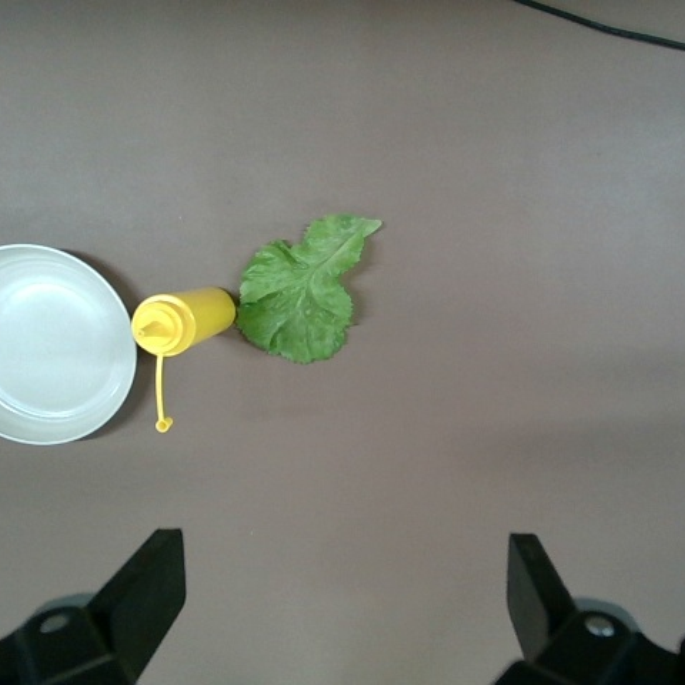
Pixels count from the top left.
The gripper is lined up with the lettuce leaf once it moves 68 millimetres left and 73 millimetres up.
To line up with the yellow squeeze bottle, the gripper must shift left.
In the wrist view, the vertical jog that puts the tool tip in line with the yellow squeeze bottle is 48 millimetres up.
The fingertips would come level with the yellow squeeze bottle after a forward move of 259 millimetres.
